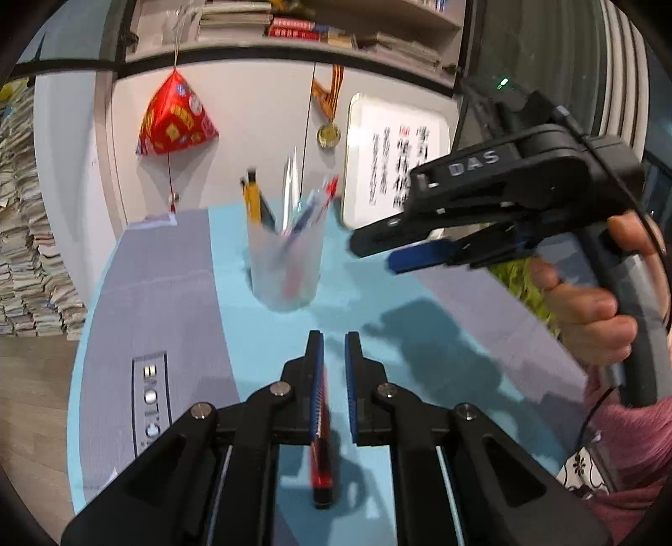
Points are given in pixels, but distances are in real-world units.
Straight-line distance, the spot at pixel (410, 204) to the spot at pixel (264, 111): fifty-nine centimetres.
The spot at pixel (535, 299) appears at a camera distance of fifty-six centimetres.
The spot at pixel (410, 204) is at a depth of eleven centimetres.
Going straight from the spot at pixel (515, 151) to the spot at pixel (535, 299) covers sixty-nine centimetres.
